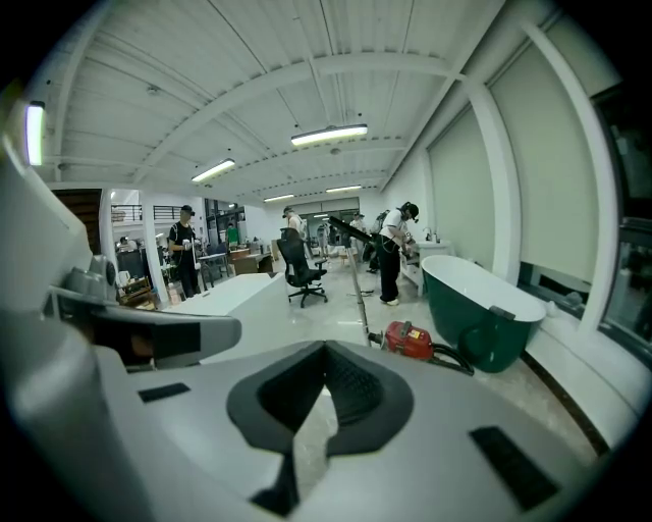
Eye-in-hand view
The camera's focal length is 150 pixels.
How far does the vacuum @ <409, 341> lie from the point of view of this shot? 0.74 m
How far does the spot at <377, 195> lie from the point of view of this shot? 4.95 m
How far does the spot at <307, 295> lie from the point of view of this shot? 2.37 m
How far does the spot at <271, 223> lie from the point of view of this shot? 4.94 m
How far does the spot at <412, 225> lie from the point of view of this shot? 3.38 m
